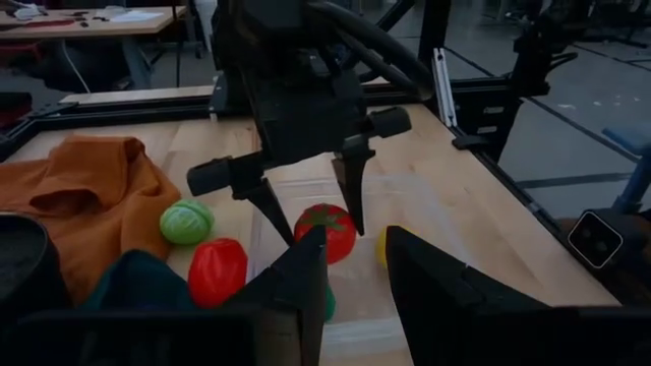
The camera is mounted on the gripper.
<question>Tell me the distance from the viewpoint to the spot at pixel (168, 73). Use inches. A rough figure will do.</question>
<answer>about 123 inches</answer>
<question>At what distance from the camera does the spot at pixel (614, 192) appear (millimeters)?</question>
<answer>about 1922 millimeters</answer>
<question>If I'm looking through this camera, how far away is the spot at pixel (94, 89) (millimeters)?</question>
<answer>about 2184 millimeters</answer>
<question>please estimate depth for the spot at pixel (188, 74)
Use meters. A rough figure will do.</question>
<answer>about 3.33 meters</answer>
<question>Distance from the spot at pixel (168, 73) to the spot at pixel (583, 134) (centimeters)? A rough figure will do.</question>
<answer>about 361 centimeters</answer>
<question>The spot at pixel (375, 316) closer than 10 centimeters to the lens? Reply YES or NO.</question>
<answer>NO</answer>
